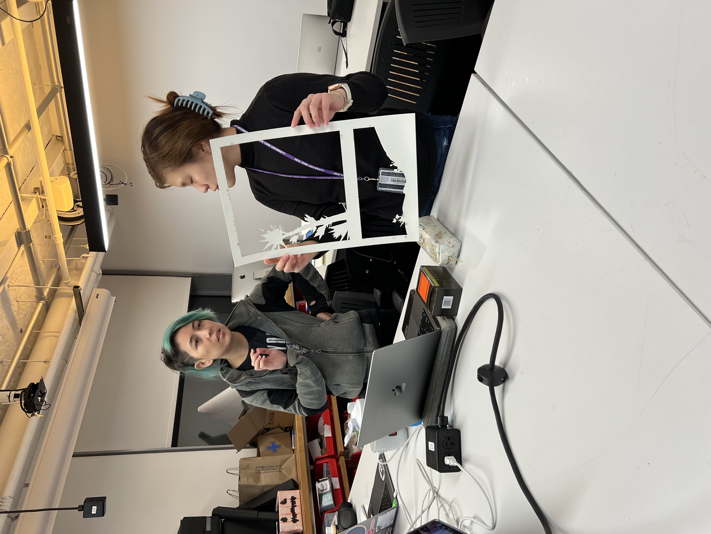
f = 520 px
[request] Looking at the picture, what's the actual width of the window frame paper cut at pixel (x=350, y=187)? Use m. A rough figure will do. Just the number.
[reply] 0.30
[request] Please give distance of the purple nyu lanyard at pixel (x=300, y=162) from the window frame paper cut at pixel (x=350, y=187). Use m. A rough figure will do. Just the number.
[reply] 0.15
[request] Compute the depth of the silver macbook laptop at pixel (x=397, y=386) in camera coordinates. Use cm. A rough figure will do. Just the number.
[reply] 125
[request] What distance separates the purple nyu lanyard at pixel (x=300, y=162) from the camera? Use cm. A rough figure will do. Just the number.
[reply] 131
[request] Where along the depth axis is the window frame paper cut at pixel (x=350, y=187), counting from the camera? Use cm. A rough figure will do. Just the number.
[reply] 127
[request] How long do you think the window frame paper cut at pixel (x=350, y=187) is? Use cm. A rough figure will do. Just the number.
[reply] 48
